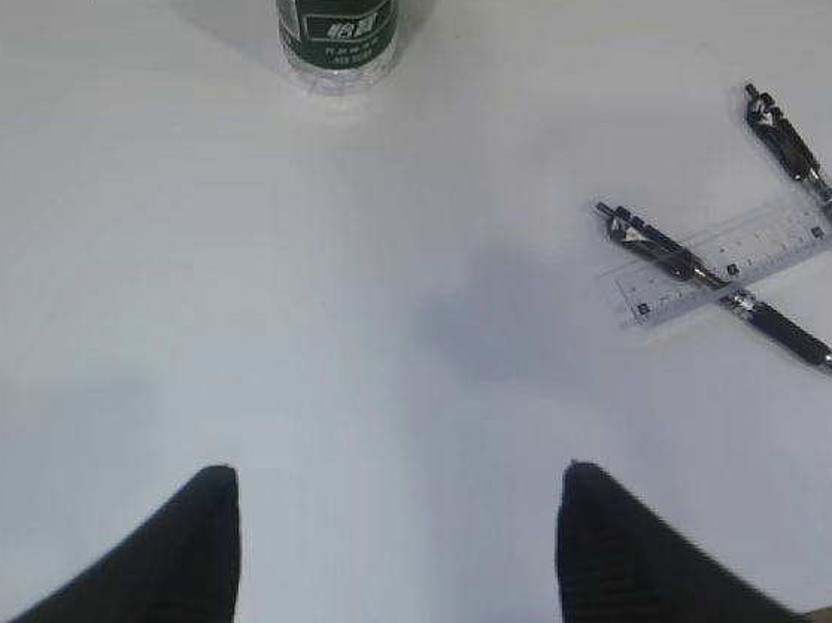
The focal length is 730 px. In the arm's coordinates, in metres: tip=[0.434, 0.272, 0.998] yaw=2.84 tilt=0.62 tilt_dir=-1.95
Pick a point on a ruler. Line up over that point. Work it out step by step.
Ruler: pixel (743, 260)
Where the gripper would land: (363, 515)
Gap right in the picture ≈ 0.191 m
Gap up in the picture ≈ 0.129 m
Picture right, in the arm's axes = (cos(yaw), sin(yaw)) = (cos(2.84), sin(2.84)) = (-0.955, 0.297)
Picture up, in the arm's axes = (-sin(yaw), cos(yaw)) = (-0.297, -0.955)
Move = gap right * picture right + gap up * picture up = 0.191 * (-0.955, 0.297) + 0.129 * (-0.297, -0.955) = (-0.221, -0.066) m
New position = tip + move = (0.434, 0.272) + (-0.221, -0.066) = (0.213, 0.206) m
Length of the move = sqrt((-0.221)^2 + (-0.066)^2) = 0.231 m
Lined up already (within 0.02 m)? 0.231 >= 0.02, so no
